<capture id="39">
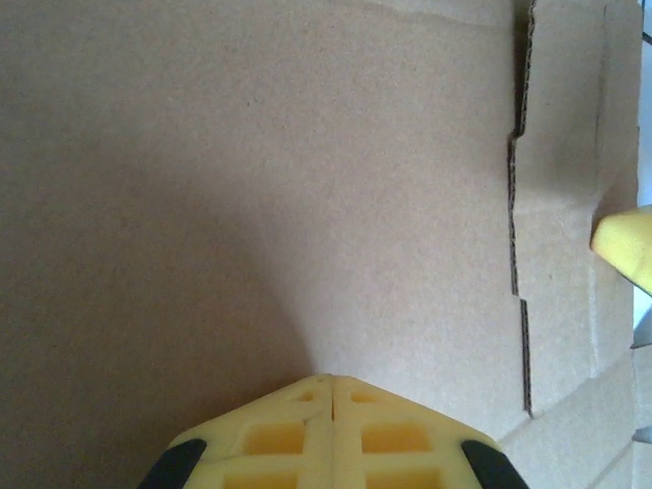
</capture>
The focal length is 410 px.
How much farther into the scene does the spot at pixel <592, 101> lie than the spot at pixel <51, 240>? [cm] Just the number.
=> 10.4
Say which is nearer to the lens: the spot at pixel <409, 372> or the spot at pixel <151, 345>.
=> spot at pixel <151, 345>
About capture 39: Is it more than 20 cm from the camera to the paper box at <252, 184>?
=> no
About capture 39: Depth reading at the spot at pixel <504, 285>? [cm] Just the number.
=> 14.6
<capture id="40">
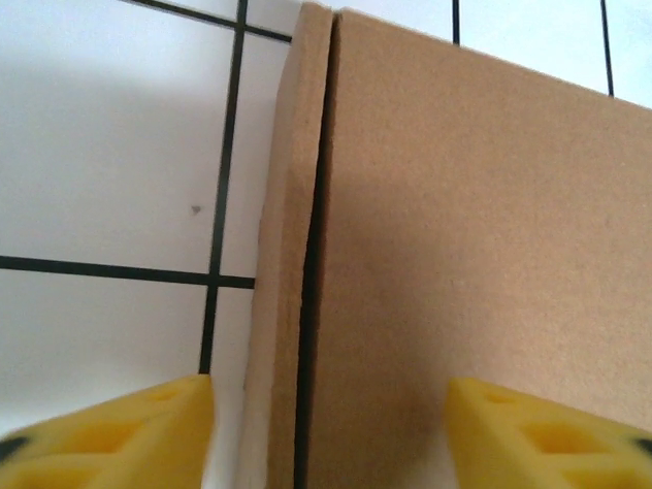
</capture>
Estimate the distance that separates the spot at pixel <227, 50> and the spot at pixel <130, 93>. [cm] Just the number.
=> 4.0
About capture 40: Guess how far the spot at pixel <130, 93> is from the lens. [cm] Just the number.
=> 14.1
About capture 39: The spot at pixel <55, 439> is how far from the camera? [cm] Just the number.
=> 7.0
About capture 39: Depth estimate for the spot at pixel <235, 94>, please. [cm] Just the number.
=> 8.5
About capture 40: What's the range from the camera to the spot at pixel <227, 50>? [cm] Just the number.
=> 15.6
